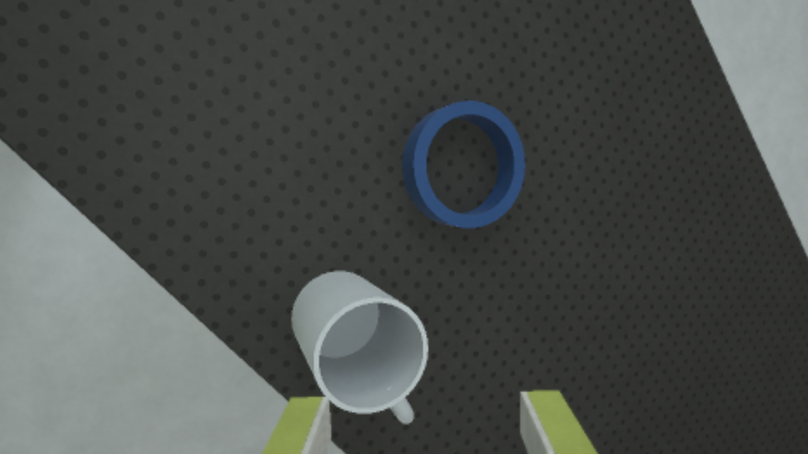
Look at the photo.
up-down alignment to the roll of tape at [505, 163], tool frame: 7.7 centimeters up
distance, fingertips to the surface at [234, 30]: 27.9 centimeters
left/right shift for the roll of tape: 7.0 centimeters to the right
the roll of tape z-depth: 38.2 centimeters
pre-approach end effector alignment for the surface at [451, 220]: 2.4 centimeters to the right and 3.4 centimeters up
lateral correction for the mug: 4.6 centimeters to the left
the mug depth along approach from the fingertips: 20.1 centimeters
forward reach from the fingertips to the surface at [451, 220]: 21.4 centimeters
